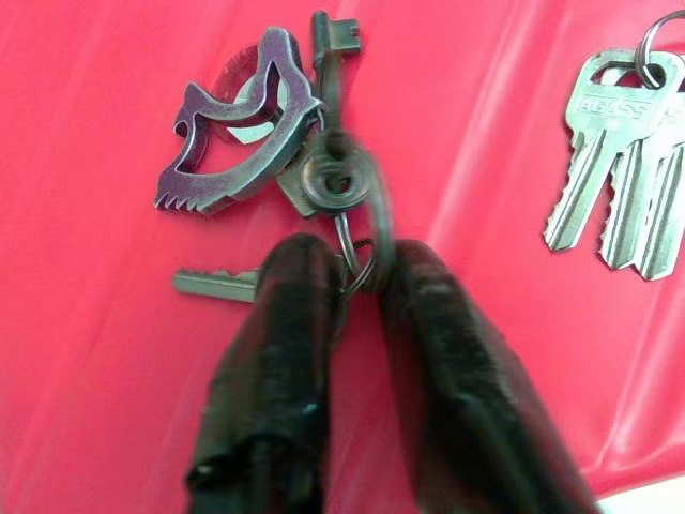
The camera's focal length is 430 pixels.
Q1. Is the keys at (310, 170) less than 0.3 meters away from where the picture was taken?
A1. Yes.

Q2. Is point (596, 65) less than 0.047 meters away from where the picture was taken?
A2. No.

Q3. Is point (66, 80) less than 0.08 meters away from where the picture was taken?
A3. No.

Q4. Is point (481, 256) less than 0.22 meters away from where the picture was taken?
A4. Yes.

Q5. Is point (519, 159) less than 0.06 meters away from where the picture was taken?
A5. No.

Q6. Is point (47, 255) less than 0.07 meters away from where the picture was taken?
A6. No.

